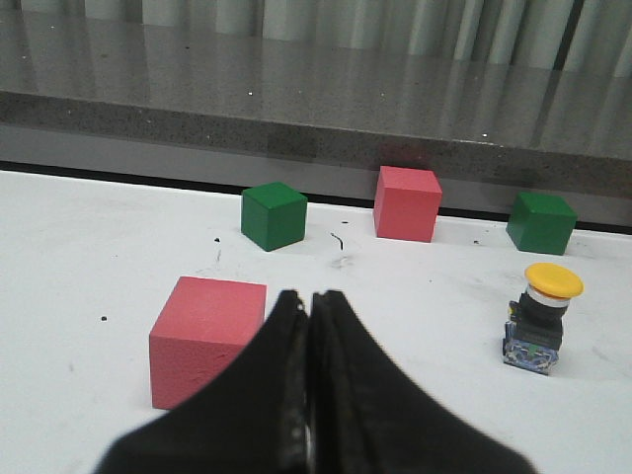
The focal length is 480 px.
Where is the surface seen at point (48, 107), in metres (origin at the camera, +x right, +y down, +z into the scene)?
(-0.303, -0.122, 0.553)

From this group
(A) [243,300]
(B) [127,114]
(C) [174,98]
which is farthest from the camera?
(C) [174,98]

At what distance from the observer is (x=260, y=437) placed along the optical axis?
0.061m

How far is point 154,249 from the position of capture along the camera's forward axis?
1.521ft

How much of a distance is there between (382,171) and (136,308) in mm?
292

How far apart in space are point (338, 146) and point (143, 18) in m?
0.798

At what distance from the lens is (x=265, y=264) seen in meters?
0.460

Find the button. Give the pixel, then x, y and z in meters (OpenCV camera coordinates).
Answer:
[537,318], at (0.158, 0.074, 0.349)

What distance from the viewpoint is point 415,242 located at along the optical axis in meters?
0.524

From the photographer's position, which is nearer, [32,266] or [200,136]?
[32,266]

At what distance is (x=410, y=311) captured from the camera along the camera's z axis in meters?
0.415

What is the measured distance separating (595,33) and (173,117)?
0.998 meters

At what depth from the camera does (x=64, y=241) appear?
461mm

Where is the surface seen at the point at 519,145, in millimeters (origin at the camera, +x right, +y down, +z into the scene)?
(231, -79, 553)

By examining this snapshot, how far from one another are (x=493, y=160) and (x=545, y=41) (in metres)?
0.700

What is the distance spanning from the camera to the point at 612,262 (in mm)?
528

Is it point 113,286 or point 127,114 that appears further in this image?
point 127,114

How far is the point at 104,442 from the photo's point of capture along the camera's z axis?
0.916ft
